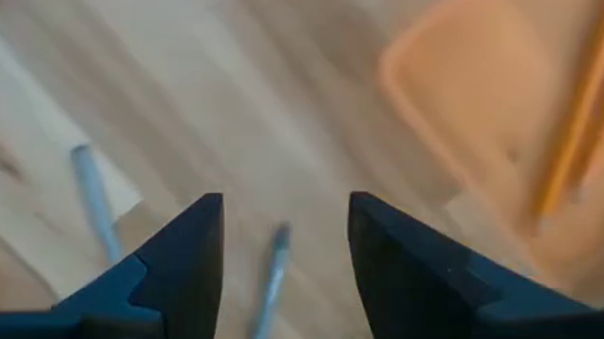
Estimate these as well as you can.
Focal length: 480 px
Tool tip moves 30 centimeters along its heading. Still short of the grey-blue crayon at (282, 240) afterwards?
nope
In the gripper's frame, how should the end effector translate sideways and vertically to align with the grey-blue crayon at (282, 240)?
right 1.0 centimeters, down 10.3 centimeters
